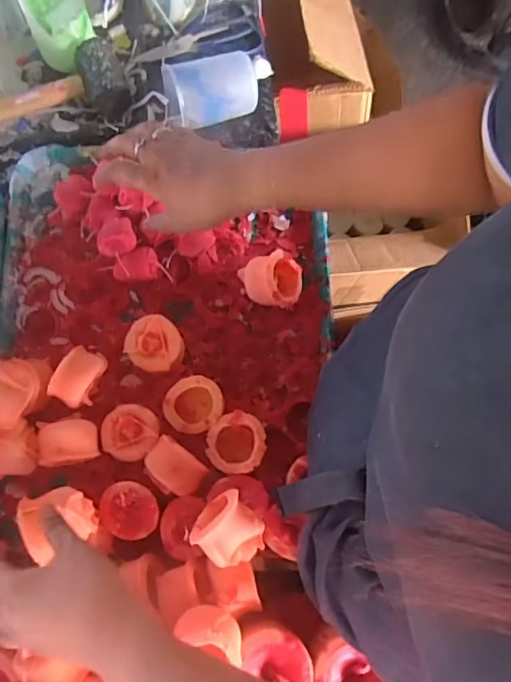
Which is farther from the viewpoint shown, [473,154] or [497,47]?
[497,47]

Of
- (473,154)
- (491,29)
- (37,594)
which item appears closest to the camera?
(37,594)

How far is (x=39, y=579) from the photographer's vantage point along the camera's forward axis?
329mm

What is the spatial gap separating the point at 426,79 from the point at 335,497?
1.513m

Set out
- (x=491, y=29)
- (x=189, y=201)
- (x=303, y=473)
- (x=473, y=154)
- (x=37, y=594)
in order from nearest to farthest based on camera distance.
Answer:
(x=37, y=594), (x=473, y=154), (x=189, y=201), (x=303, y=473), (x=491, y=29)

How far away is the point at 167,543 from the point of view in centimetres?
44.8

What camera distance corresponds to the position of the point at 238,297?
1.818 feet

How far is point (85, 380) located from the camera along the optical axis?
0.481 meters

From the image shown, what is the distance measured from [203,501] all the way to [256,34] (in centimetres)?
55.9

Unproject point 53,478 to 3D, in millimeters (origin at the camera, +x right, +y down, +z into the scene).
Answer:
(-204, 137, 508)

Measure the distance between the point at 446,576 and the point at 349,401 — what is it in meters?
0.210

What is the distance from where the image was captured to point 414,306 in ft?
0.814

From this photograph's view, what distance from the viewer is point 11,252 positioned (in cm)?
53.4

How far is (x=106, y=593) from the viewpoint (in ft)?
1.066

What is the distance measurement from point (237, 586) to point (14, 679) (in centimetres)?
18.3

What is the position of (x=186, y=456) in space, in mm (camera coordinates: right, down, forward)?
(-63, 104, 462)

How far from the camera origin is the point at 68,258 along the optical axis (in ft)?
1.826

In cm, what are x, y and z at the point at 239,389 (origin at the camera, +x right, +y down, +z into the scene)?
(-1.8, 5.0, 53.3)

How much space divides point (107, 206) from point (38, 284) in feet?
0.368

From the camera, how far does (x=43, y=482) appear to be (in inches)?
19.89

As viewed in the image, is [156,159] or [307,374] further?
[307,374]

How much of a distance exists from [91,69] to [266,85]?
0.684ft

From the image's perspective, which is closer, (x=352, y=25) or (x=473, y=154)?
(x=473, y=154)
